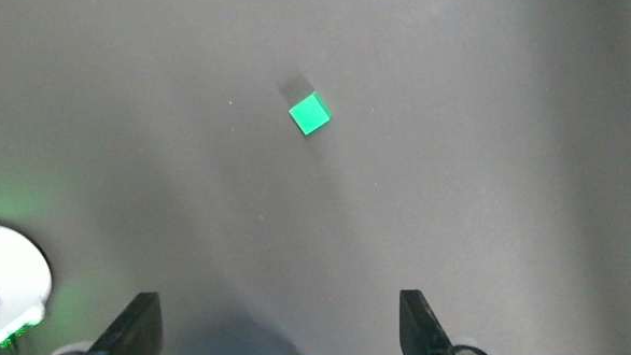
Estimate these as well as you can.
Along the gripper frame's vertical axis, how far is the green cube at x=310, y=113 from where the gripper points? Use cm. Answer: Up by 9.0 cm.
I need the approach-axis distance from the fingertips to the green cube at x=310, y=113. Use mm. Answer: Roughly 354 mm.
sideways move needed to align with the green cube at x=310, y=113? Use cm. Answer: Right by 1.3 cm.
